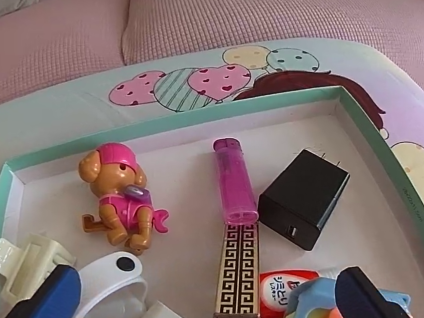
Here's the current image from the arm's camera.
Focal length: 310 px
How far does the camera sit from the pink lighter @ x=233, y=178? It's 19.5 centimeters away.
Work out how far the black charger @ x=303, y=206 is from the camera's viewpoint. About 16.8 centimeters from the camera.
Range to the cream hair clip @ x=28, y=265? Approximately 16.5 centimeters.
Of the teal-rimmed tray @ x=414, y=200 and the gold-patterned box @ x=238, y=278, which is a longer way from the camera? Probably the teal-rimmed tray.
